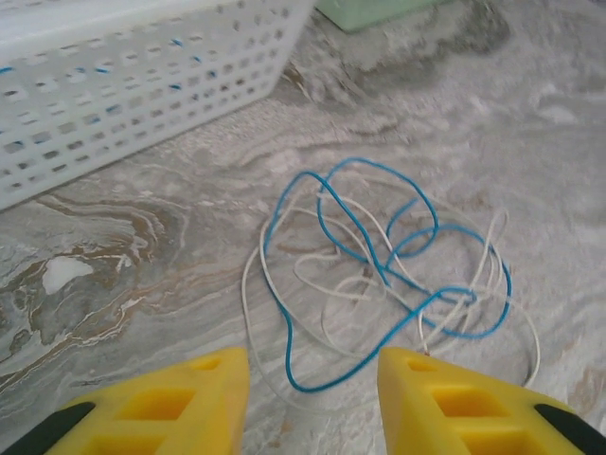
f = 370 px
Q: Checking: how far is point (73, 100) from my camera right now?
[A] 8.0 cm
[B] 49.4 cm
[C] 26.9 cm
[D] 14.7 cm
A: D
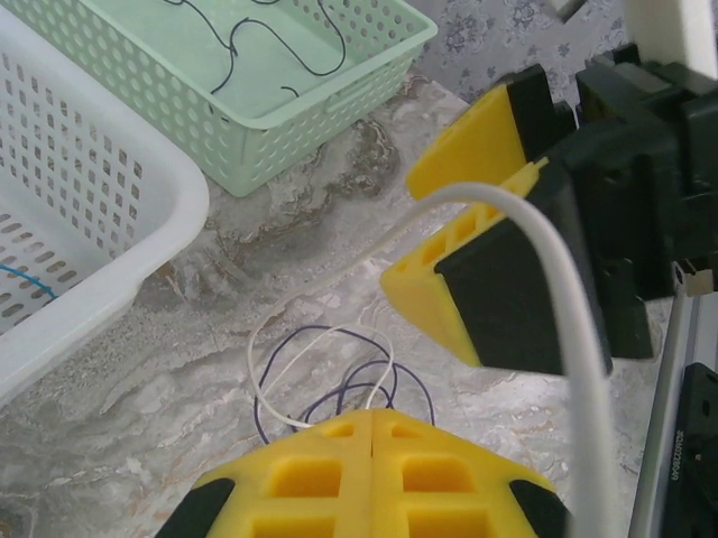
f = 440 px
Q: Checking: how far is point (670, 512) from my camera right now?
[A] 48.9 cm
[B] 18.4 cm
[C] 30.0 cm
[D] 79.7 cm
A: C
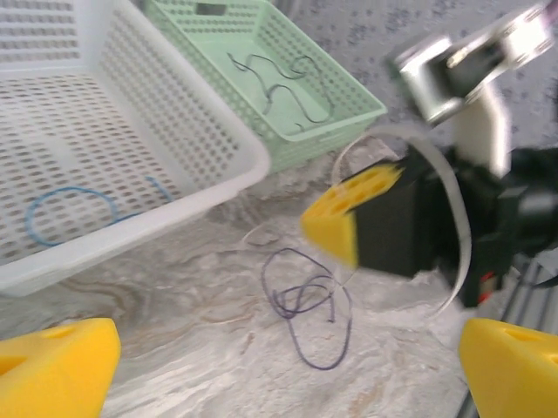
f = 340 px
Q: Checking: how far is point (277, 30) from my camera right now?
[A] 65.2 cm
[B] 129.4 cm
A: A
